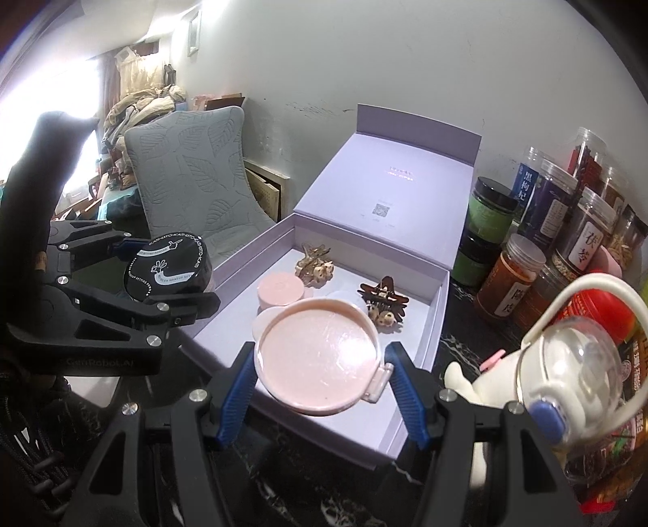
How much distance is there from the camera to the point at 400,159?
35.3 centimetres

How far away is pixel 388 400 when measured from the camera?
20.9 centimetres

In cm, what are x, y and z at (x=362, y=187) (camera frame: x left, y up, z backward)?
(-5.7, 13.3, -33.5)

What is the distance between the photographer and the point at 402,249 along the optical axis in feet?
0.949

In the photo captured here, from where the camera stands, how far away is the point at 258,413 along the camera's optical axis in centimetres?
19.4

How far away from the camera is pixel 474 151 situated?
1.034 ft

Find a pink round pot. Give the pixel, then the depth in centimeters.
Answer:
(282,290), 25.8 centimeters

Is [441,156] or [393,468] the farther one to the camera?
[441,156]

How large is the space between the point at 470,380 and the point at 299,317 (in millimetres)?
226

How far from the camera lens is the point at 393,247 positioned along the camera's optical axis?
0.961ft

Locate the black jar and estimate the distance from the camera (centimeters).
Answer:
(168, 265), 14.2 centimeters

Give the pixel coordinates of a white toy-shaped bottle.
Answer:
[567,365]

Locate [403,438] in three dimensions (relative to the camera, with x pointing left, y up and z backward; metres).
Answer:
(-0.054, -0.105, -0.136)

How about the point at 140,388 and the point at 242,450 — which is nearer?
the point at 242,450

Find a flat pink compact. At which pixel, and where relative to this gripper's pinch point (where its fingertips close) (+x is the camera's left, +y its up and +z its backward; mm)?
(320, 357), offset (2, 2, 21)

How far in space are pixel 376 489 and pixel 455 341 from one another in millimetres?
195

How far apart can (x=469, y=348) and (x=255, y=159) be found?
1039 mm

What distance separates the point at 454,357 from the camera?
0.250 metres

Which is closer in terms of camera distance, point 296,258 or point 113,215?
point 296,258

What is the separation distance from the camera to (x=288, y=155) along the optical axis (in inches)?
30.77

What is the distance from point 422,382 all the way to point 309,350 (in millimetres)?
52
